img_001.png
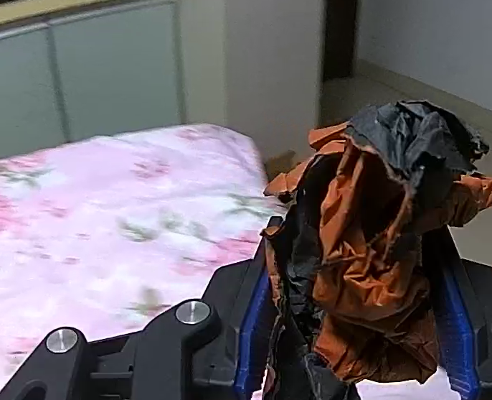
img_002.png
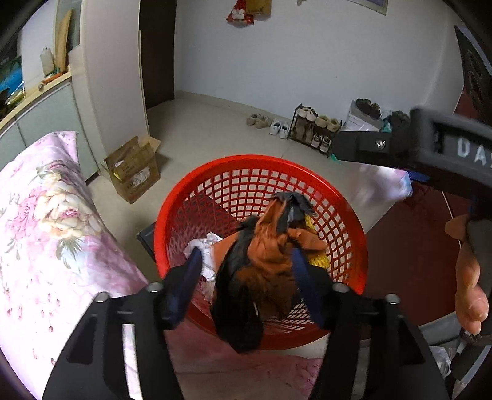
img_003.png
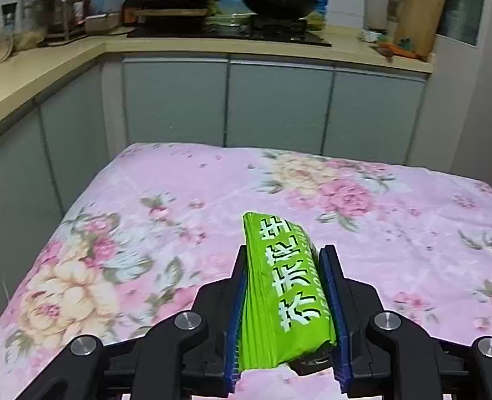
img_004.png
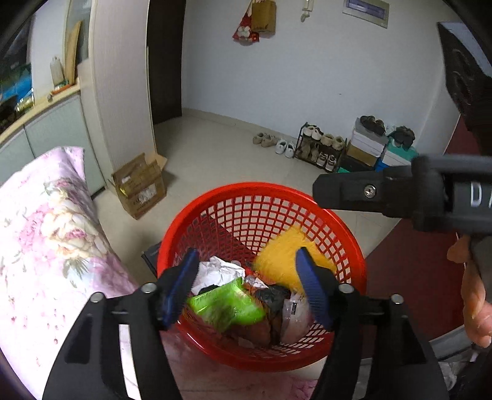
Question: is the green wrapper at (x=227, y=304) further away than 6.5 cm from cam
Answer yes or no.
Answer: yes

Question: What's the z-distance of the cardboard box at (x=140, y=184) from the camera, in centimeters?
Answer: approx. 88.6 cm

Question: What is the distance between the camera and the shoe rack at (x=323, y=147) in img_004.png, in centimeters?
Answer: approx. 142.1 cm

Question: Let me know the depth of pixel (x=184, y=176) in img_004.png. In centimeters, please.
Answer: approx. 126.8 cm

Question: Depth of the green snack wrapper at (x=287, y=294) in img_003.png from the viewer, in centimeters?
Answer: approx. 8.6 cm

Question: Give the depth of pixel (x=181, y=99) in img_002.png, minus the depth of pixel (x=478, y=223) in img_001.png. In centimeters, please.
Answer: 58.6 cm

